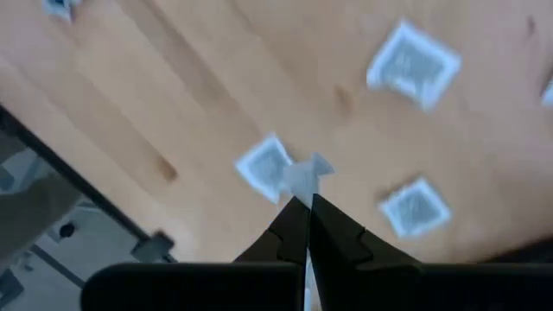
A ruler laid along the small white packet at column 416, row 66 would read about 5.8cm.
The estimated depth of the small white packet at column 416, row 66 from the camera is 20.5cm.
